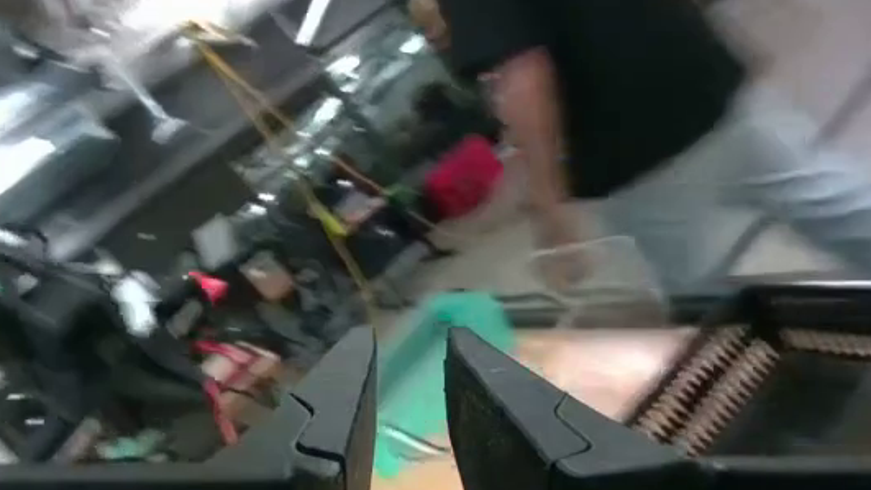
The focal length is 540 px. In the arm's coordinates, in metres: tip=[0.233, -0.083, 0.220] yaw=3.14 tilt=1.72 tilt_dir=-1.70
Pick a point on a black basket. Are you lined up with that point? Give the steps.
Black basket: at (778, 385)
Where the gripper would land if lowered vertically: below the picture
Gap right in the picture ≈ 0.137 m
Gap up in the picture ≈ 0.213 m
Picture right, in the arm's axes = (cos(yaw), sin(yaw)) = (cos(3.14), sin(3.14)) = (-1.000, 0.002)
Picture up, in the arm's axes = (-sin(yaw), cos(yaw)) = (-0.002, -1.000)
Move = gap right × picture right + gap up × picture up = 0.137 × (-1.000, 0.002) + 0.213 × (-0.002, -1.000) = (-0.137, -0.213) m
New position = tip + move = (0.233, -0.083) + (-0.137, -0.213) = (0.096, -0.296) m
Distance to move = √((-0.137)² + (-0.213)²) = 0.253 m
Lined up (within 0.02 m)? 0.253 ≥ 0.02, so no
